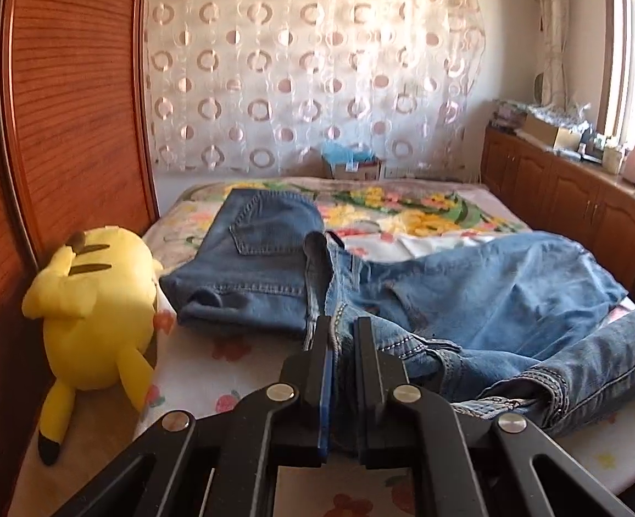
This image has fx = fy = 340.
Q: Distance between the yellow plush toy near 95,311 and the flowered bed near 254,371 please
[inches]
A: I'd say 12.5 in.
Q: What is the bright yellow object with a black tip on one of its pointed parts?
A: It is a yellow plush toy.
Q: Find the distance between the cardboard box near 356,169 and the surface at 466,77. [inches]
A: 40.1 in
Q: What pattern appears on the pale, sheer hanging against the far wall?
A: It has a pattern of rings and round dots.
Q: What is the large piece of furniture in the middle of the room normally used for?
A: Sleeping or resting
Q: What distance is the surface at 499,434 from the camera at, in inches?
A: It's 2.3 in away.
